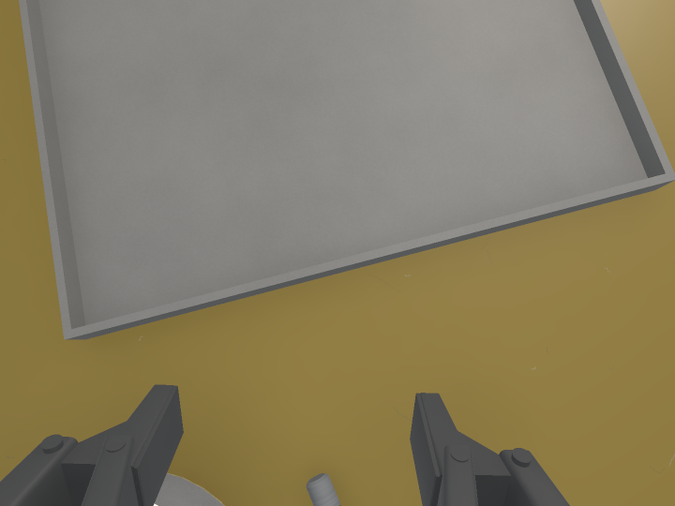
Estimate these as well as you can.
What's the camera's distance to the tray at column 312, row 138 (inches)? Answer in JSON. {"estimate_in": 6.6}
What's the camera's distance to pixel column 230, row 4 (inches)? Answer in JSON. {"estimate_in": 7.1}
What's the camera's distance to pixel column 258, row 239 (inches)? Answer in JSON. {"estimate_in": 6.4}
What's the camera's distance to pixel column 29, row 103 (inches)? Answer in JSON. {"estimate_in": 7.1}
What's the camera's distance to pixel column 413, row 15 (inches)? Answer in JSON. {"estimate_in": 6.9}
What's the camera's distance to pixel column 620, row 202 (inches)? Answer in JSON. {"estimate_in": 6.4}
